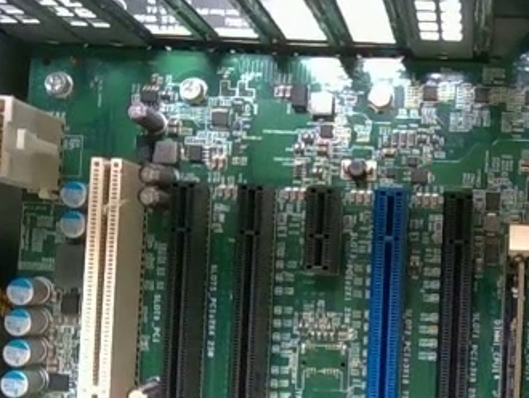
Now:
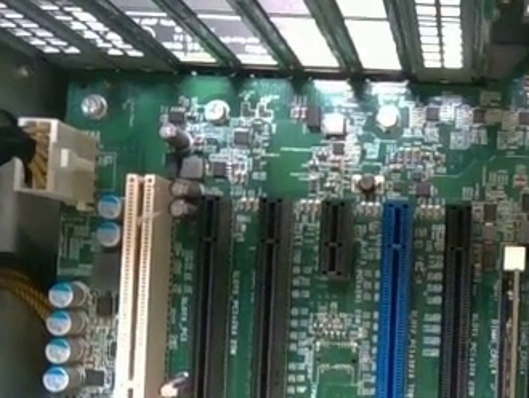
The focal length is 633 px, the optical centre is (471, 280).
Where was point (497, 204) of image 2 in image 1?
[501, 193]
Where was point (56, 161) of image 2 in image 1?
[12, 142]
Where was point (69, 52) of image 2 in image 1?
[27, 22]
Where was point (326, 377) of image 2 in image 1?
[312, 383]
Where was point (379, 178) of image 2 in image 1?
[370, 164]
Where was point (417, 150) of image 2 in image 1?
[413, 132]
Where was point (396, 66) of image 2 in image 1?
[390, 40]
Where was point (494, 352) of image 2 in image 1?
[497, 355]
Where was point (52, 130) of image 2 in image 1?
[6, 108]
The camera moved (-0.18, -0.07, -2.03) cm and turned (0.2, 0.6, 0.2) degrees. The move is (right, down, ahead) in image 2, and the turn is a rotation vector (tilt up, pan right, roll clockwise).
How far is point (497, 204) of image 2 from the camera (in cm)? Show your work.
Same point in image 1: (501, 193)
Lens distortion: small
Corrected for the turn = (501, 193) rotated by (-0.2, -0.6, -0.2) degrees = (494, 195)
Disparity in y = 195 − 204 = -9 px, too small to triangulate
Depth ≈ 21.6 cm
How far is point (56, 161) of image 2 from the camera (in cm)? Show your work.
Same point in image 1: (12, 142)
Lens distortion: too large to triangulate
Depth ≈ 19.1 cm
